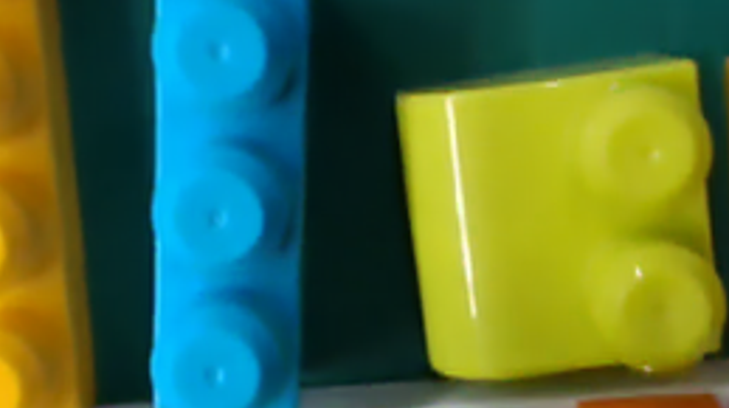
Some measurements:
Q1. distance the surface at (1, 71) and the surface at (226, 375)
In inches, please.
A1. 3.2 in.

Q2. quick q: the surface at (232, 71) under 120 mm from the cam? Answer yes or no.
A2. No.

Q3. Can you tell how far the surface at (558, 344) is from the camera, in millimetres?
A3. 271 mm.

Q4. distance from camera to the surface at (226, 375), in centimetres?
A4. 25.5 cm.

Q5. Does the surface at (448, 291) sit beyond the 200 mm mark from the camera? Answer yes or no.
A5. Yes.

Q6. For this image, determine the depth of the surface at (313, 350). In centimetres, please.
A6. 31.2 cm.

